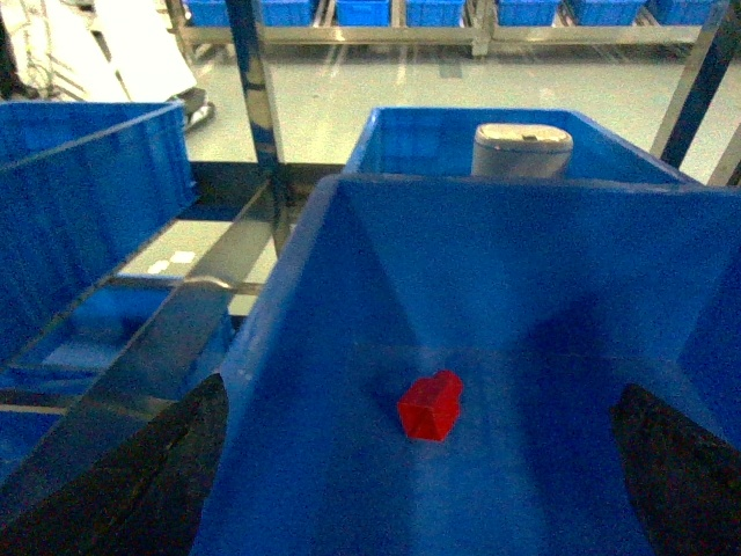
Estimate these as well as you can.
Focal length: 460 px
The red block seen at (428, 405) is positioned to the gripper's right.
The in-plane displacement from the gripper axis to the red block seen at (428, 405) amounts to 2.7 centimeters to the right and 18.3 centimeters down.
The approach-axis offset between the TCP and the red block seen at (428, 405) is 18.1 centimeters.
